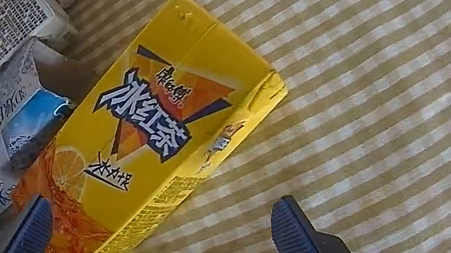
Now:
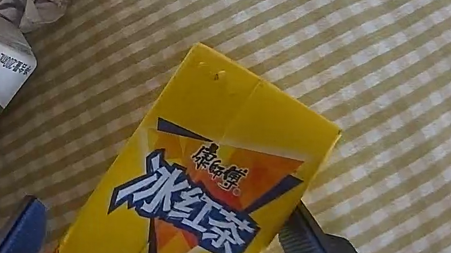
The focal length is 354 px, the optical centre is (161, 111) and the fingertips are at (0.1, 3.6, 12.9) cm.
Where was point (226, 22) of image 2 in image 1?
out of view
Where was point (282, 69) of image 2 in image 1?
[252, 10]
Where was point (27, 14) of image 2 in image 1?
out of view
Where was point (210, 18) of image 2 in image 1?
out of view
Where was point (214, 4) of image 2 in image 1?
out of view
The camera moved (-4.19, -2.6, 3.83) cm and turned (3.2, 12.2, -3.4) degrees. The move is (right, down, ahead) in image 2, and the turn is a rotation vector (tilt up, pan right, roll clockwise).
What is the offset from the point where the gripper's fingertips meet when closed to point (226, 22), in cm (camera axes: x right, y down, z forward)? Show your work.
Match in image 1: out of view, so can't triangulate
Estimated depth ≈ 15.0 cm
Right of the camera ≈ 2.9 cm
Down from the camera ≈ -3.9 cm
From the fingertips = (right, down, depth) − fingertips = (2.9, -3.9, 15.0) − (0.1, 3.6, 12.9) = (2.8, -7.5, 2.1) cm
If I closed now, would that point be between the fingertips? no
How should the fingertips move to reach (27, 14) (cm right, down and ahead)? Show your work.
Match in image 1: out of view, so can't triangulate
Estimated depth ≈ 15.9 cm
Right of the camera ≈ -6.5 cm
Down from the camera ≈ -4.8 cm
From the fingertips = (right, down, depth) − fingertips = (-6.5, -4.8, 15.9) − (0.1, 3.6, 12.9) = (-6.6, -8.4, 3.0) cm
If I closed now, would that point be between the fingertips? no
